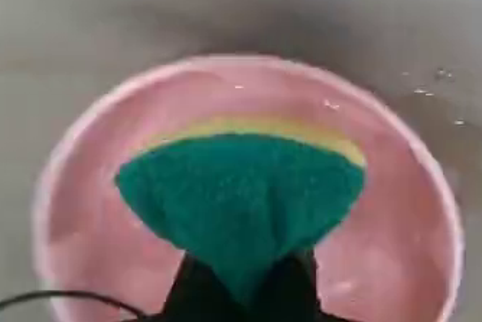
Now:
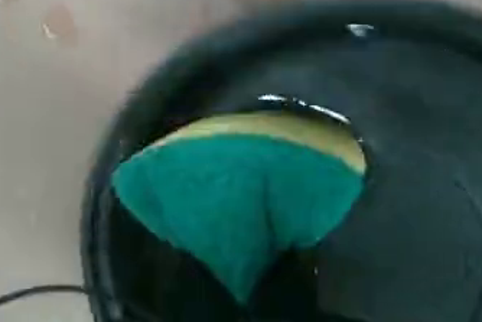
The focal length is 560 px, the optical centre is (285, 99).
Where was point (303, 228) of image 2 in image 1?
moved
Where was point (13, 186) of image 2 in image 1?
out of view
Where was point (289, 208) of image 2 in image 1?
moved
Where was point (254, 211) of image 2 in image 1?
moved
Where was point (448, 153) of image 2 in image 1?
out of view
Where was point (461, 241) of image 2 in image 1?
out of view
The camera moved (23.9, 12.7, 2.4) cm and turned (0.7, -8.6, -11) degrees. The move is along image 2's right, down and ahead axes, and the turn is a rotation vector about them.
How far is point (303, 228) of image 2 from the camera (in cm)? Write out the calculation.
Same point in image 1: it moved, so can't triangulate
Depth by eye ≈ 13.6 cm
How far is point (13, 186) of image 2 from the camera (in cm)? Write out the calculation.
Same point in image 1: out of view, so can't triangulate
Depth by eye ≈ 20.4 cm
